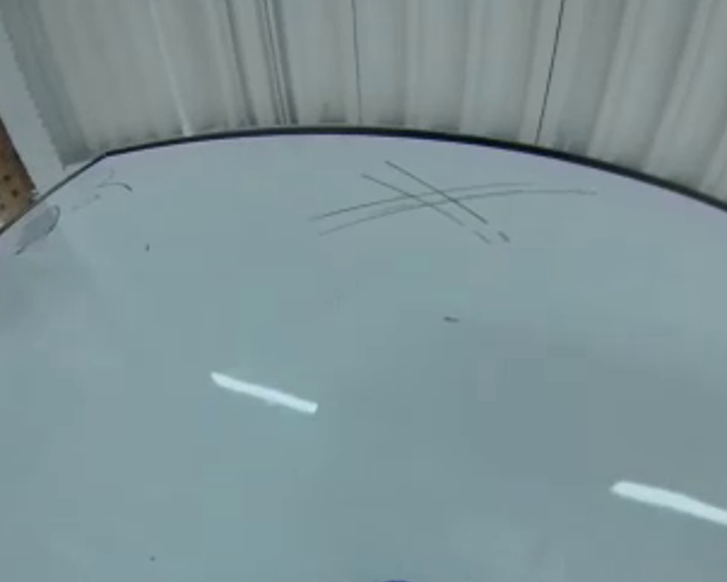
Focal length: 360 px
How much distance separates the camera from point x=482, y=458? 114 mm
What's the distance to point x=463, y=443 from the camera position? 120 mm
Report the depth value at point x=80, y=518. 109 mm
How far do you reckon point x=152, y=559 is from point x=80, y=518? 44 mm
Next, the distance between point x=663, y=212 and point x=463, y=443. 288 mm
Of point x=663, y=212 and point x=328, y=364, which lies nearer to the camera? point x=328, y=364
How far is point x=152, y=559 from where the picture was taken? 96 mm
